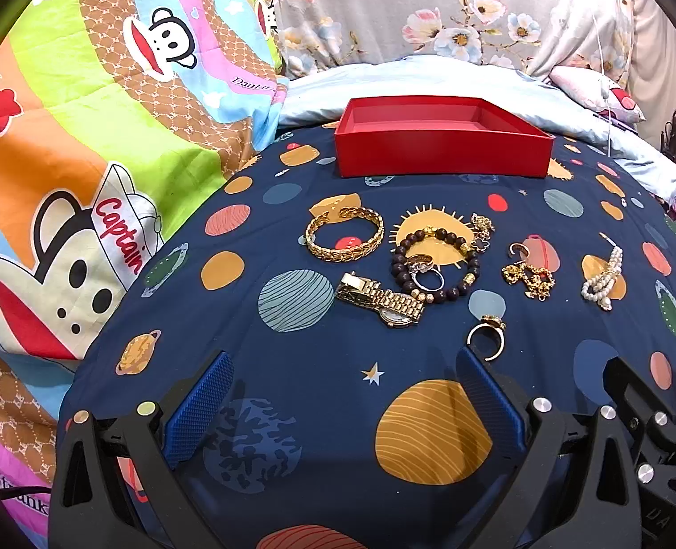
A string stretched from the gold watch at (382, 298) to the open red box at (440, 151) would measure 0.178 m.
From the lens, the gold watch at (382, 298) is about 0.152 m away.
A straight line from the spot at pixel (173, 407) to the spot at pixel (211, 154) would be 0.341 m long.
